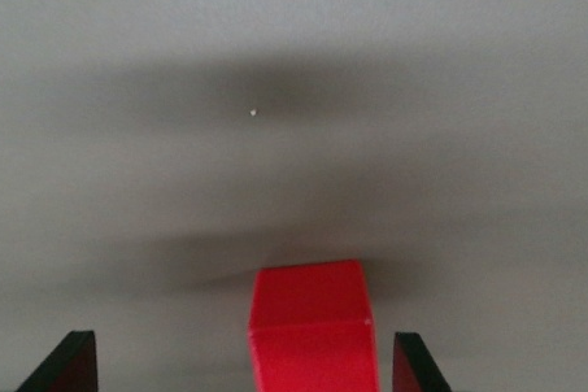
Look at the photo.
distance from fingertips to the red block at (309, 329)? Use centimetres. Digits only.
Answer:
3.9
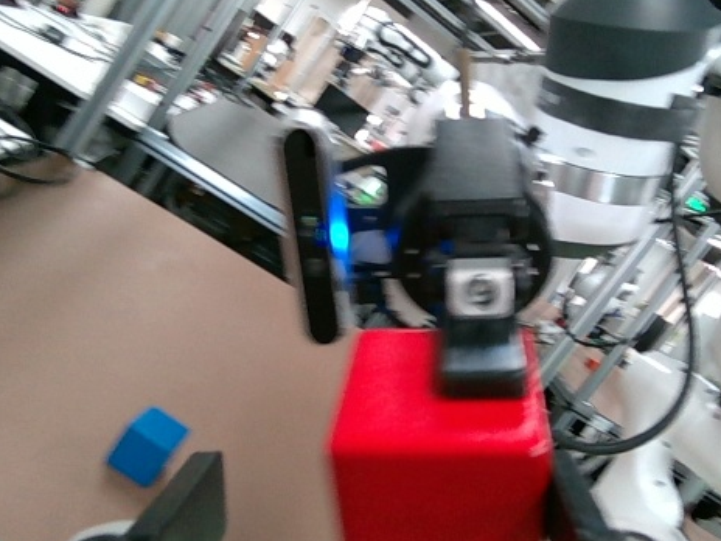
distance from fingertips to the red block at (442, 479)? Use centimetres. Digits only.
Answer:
2.9
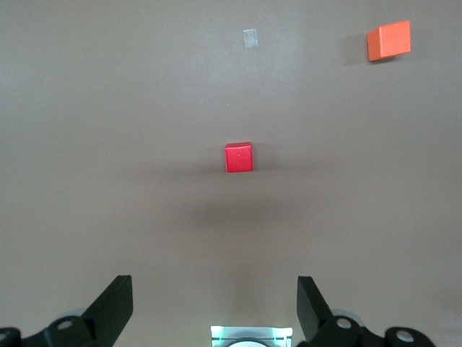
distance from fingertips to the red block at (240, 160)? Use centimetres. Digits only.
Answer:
36.8
